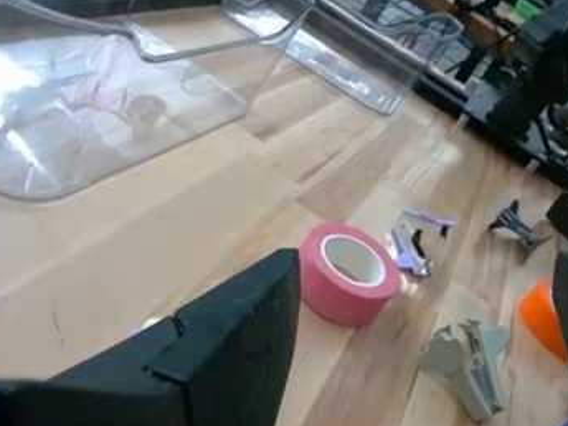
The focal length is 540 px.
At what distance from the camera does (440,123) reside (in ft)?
2.142

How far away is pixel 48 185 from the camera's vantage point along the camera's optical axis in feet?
1.028

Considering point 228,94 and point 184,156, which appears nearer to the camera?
point 184,156

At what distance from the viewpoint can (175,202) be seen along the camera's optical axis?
342 millimetres

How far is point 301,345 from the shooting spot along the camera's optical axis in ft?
0.952

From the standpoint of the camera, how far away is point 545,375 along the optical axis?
0.346m

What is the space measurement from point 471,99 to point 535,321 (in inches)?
16.76

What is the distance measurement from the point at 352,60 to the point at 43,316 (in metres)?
0.526

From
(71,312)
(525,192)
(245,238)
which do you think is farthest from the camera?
(525,192)

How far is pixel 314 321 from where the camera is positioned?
1.006 ft

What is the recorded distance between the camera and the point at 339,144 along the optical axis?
488 mm

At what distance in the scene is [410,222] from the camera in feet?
1.412

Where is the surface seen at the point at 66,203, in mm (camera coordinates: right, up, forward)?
(-113, 5, 307)

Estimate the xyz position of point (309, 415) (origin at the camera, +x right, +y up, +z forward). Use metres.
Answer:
(0.013, -0.096, 0.259)

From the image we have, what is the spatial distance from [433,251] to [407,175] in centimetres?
10.7

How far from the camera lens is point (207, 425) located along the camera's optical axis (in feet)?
0.218

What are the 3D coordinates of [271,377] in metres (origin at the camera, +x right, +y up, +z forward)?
(-0.002, -0.027, 0.090)

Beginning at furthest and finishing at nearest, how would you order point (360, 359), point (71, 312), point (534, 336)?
point (534, 336) → point (360, 359) → point (71, 312)

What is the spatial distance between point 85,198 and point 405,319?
0.201 meters

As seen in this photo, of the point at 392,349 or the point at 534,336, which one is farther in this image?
the point at 534,336

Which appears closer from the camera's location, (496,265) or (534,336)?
(534,336)

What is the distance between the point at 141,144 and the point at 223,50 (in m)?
0.084

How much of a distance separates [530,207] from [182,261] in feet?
1.377
